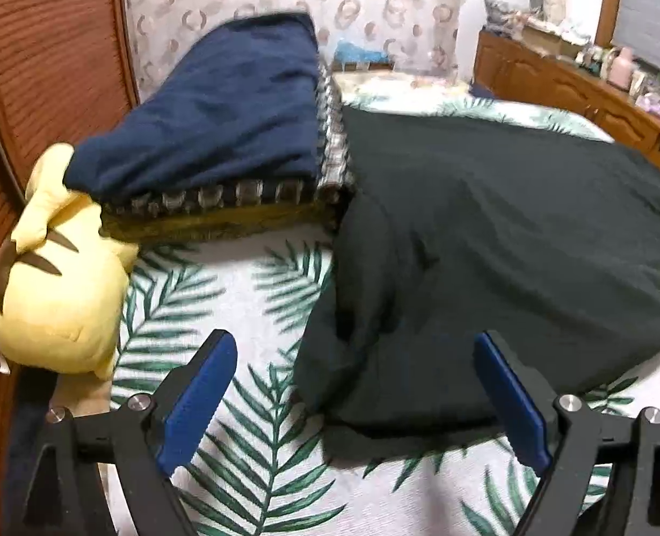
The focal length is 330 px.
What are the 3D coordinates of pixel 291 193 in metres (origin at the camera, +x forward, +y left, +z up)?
(0.181, 0.022, 0.041)

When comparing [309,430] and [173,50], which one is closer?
[309,430]

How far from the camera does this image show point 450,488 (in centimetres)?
10.8

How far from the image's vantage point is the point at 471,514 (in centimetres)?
9.8

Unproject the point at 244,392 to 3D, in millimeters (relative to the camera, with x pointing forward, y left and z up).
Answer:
(138, 39, -56)

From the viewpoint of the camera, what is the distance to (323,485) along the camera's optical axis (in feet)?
0.367

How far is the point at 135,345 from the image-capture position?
0.147 m

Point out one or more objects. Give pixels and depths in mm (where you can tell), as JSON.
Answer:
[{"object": "yellow plush toy", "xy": [57, 284]}, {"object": "black garment", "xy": [497, 236], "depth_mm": 193}, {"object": "palm-leaf sheet", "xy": [234, 306], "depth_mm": 170}]

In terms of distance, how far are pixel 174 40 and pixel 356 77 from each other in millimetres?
1163

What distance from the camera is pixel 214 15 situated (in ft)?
4.491

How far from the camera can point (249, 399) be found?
0.136 metres

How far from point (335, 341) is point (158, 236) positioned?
133 millimetres

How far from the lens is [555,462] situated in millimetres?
48

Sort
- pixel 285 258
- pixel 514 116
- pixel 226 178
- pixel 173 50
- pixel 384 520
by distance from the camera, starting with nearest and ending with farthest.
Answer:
1. pixel 384 520
2. pixel 226 178
3. pixel 285 258
4. pixel 514 116
5. pixel 173 50

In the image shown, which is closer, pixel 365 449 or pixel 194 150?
pixel 365 449

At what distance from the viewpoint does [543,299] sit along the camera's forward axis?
160 millimetres

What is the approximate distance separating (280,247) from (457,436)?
0.144 meters

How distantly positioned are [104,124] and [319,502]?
41.30 inches
